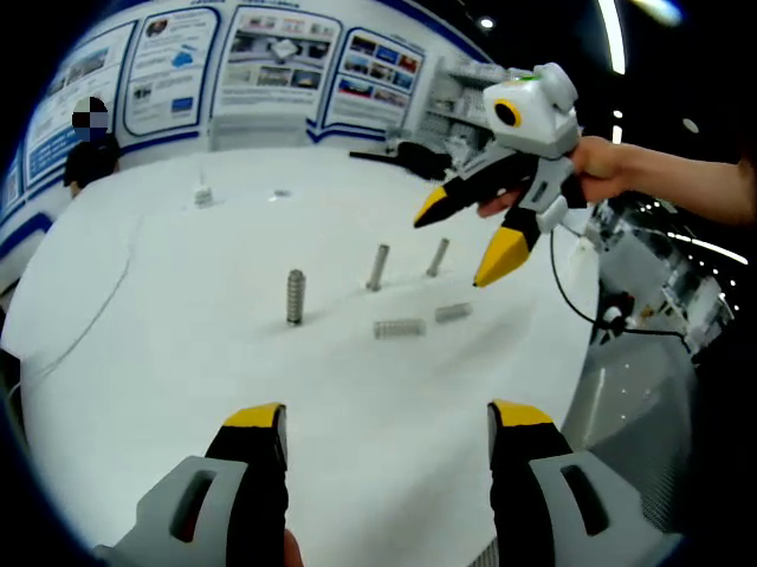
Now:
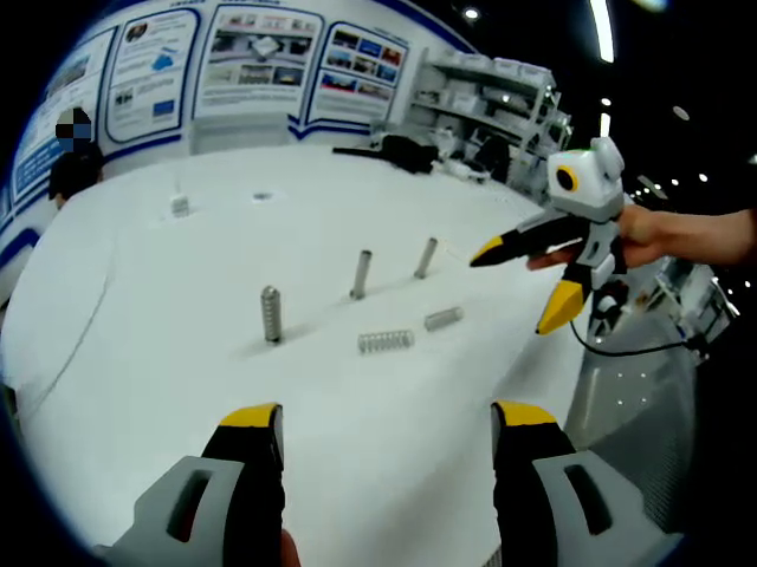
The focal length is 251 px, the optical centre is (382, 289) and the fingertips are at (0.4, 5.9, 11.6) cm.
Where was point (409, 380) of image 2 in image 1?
[420, 366]
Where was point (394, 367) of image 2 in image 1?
[406, 356]
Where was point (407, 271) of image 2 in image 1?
[420, 268]
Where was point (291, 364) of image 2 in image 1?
[309, 347]
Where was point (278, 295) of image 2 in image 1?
[304, 278]
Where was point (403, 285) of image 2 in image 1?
[416, 281]
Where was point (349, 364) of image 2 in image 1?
[364, 349]
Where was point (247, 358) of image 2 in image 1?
[267, 339]
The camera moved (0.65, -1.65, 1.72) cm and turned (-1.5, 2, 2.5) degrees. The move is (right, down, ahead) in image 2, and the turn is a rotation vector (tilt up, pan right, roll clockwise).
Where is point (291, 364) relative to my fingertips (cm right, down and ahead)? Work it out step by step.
Same point in image 1: (309, 347)
Lens distortion: too large to triangulate
Depth by eye ≈ 19.4 cm
Right of the camera ≈ -7.6 cm
Down from the camera ≈ 6.3 cm
Offset = (right, down, depth) − fingertips = (-7.6, 6.3, 19.4) − (0.4, 5.9, 11.6) = (-8.0, 0.4, 7.8) cm
Would the fingertips close on that exact spot? no
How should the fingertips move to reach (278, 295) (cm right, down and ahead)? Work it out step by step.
Same point in image 1: (304, 278)
Lens distortion: too large to triangulate
Depth by eye ≈ 18.0 cm
Right of the camera ≈ -7.9 cm
Down from the camera ≈ 0.5 cm
Offset = (right, down, depth) − fingertips = (-7.9, 0.5, 18.0) − (0.4, 5.9, 11.6) = (-8.3, -5.4, 6.4) cm
Would the fingertips close on that exact spot? no
